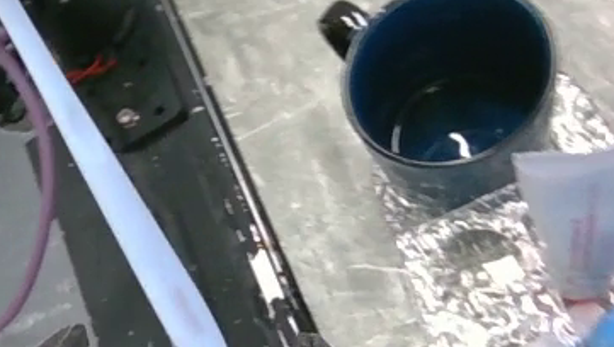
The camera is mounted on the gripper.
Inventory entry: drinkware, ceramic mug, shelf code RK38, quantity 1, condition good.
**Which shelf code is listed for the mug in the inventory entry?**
RK38

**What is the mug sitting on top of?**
The mug is sitting on a crinkled, shiny silver sheet that looks like foil.

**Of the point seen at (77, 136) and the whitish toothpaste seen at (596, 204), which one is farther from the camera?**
The whitish toothpaste, it's more distant.

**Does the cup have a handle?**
Yes, a dark one.

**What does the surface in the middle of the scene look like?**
A mottled grey tabletop

